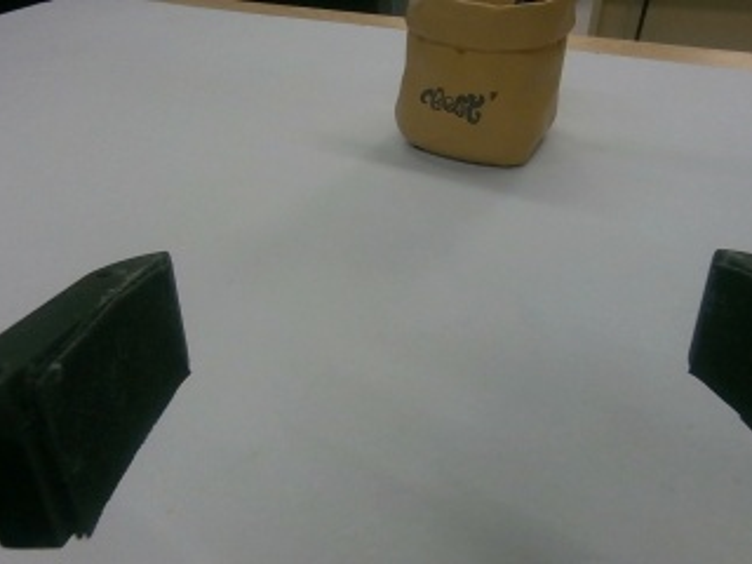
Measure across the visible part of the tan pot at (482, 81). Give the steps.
Actual size: about 7.3 cm
Edge pixels: (405, 68), (557, 86)
Size in the image = sqrt((557 - 405)^2 + (86 - 68)^2) = 153 px
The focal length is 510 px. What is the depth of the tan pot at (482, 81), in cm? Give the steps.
Distance from the camera = focal length * actual size / size in the image = 510 * 7.3 / 153 = 24.3 cm
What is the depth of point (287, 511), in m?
0.135
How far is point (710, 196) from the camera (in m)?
0.228
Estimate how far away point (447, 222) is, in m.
0.226
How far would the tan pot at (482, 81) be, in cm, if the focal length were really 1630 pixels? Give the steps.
Distance from the camera = focal length * actual size / size in the image = 1630 * 7.3 / 153 = 77.8 cm
